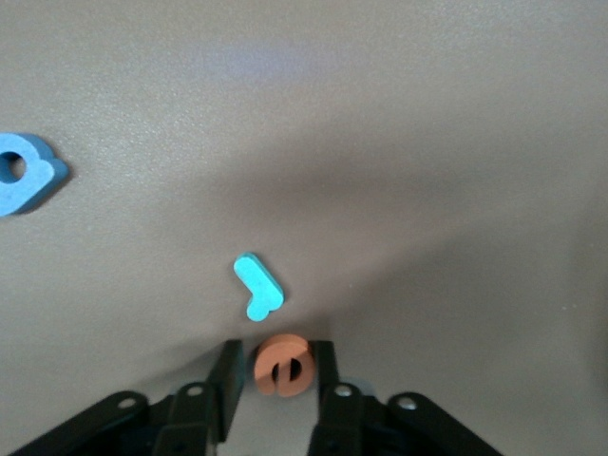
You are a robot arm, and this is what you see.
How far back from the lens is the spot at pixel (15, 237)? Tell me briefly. The depth is 141 mm.
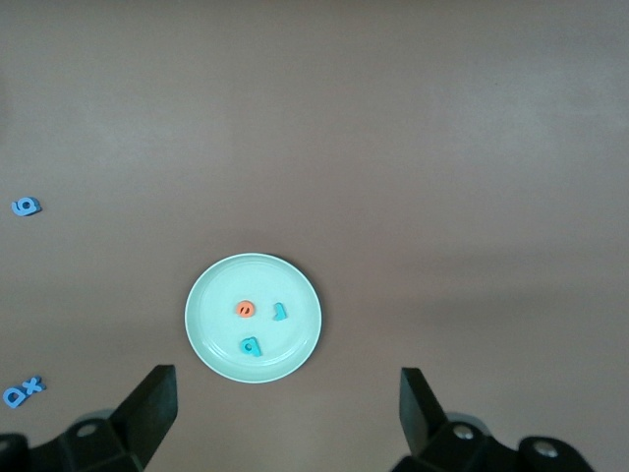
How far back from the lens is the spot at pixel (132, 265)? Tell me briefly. The depth is 567 mm.
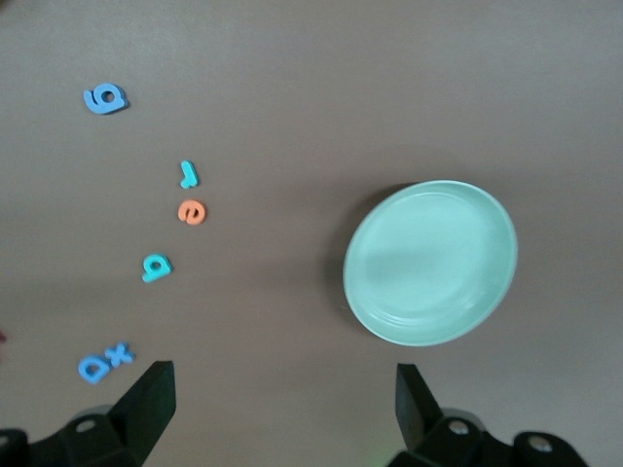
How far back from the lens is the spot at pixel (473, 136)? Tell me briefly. The depth is 400 mm.
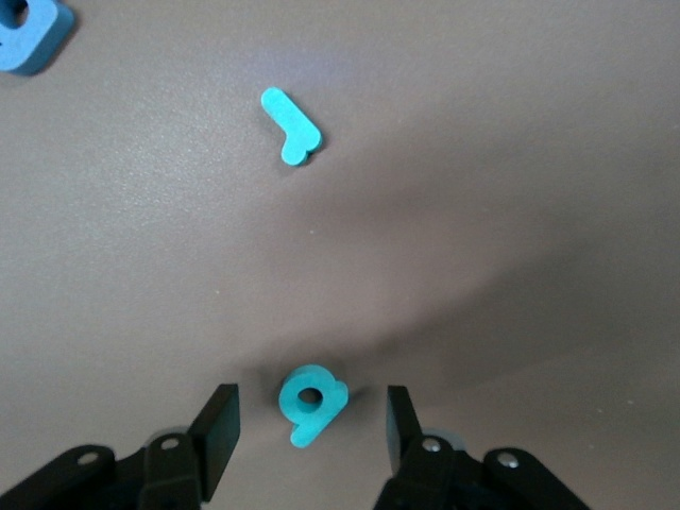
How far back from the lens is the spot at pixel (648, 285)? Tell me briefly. The depth is 160 mm.
